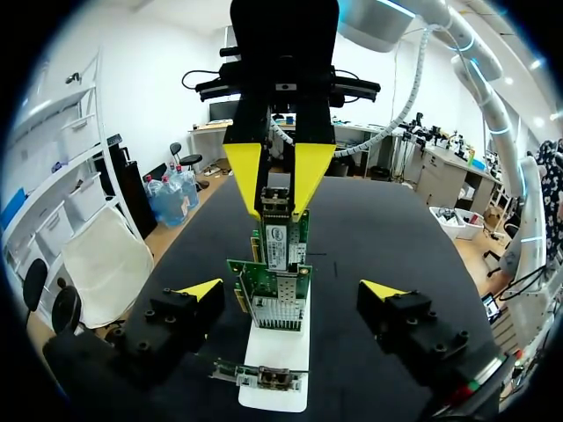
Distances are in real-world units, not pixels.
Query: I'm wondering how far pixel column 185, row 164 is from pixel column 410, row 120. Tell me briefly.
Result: Straight line: 11.0 feet.
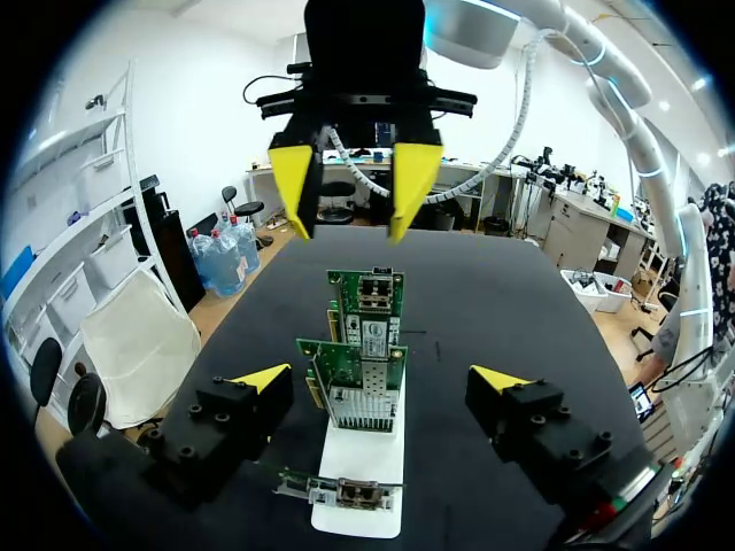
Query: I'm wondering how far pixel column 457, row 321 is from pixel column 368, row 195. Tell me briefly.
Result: Straight line: 8.7 feet.
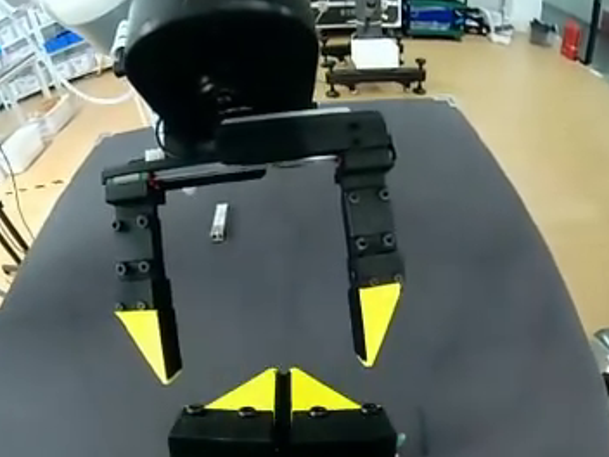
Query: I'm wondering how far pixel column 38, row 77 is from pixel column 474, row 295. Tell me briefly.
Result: Straight line: 14.7 feet.
